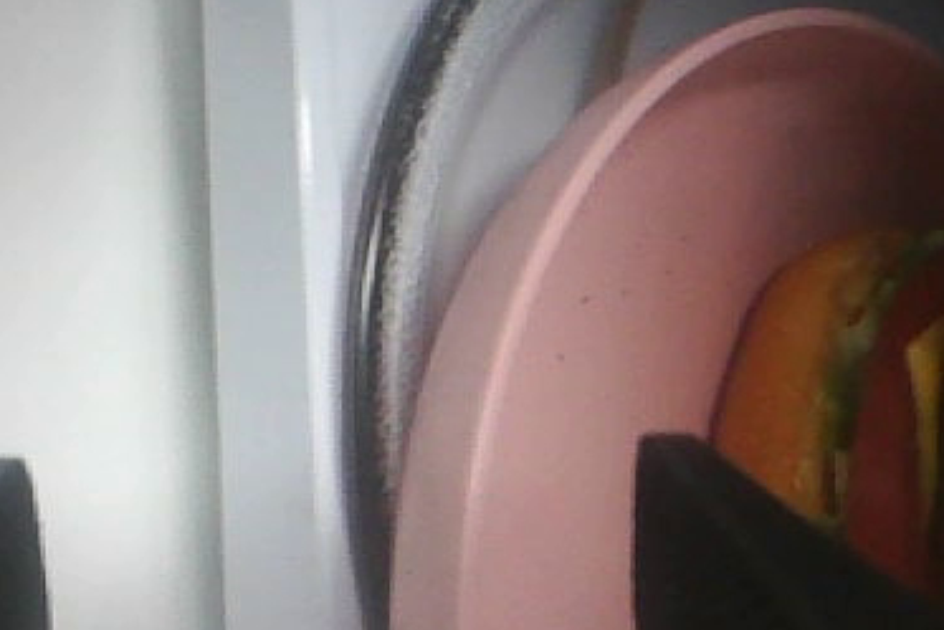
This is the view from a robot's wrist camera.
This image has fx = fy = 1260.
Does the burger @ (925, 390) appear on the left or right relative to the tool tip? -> right
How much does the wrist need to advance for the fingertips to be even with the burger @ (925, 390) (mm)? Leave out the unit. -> 87
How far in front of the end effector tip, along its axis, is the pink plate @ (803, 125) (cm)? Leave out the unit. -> 14.9
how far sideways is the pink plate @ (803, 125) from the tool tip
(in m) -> 0.103 to the right
